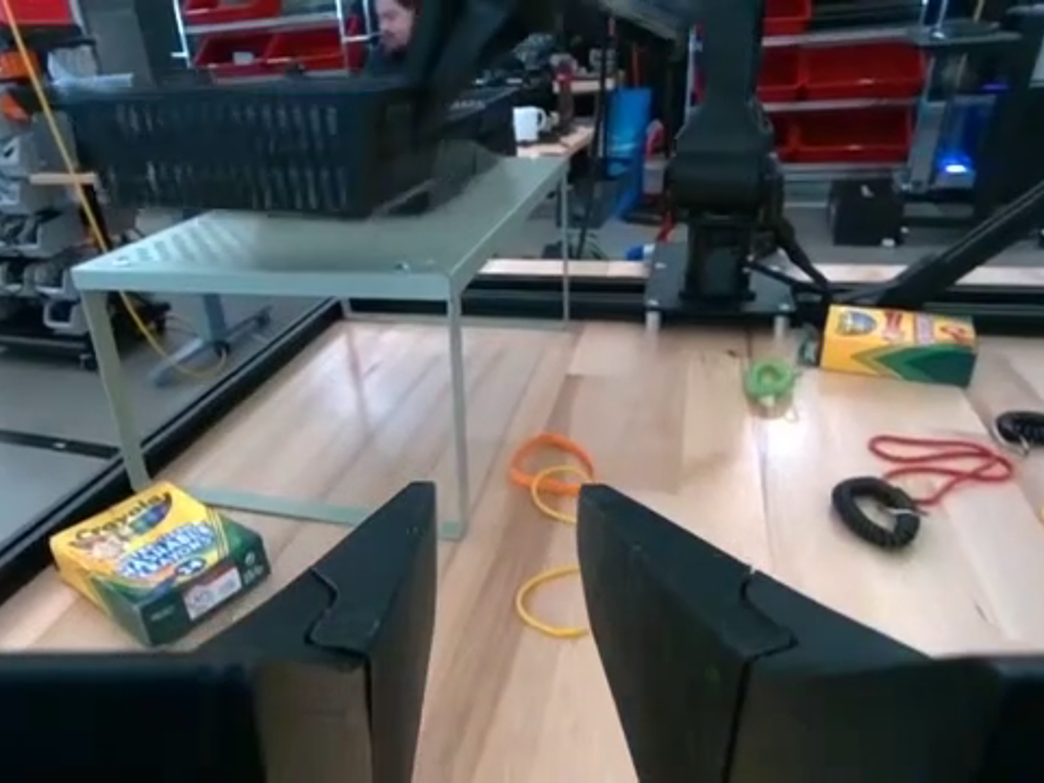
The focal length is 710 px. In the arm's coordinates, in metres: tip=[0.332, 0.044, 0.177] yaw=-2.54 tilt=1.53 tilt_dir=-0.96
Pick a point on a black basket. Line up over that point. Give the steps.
Black basket: pixel (294, 144)
Spot straight below the gripper: below the picture
Gap right in the picture ≈ -0.071 m
Gap up in the picture ≈ 0.225 m
Picture right, in the arm's axes = (cos(yaw), sin(yaw)) = (cos(-2.54), sin(-2.54)) = (-0.824, -0.566)
Picture up, in the arm's axes = (-sin(yaw), cos(yaw)) = (0.566, -0.824)
Move = gap right × picture right + gap up × picture up = -0.071 × (-0.824, -0.566) + 0.225 × (0.566, -0.824) = (0.186, -0.145) m
New position = tip + move = (0.332, 0.044) + (0.186, -0.145) = (0.518, -0.101) m
Distance to move = √(0.186² + (-0.145)²) = 0.236 m
Already lined up (within 0.02 m)? 0.236 ≥ 0.02, so no
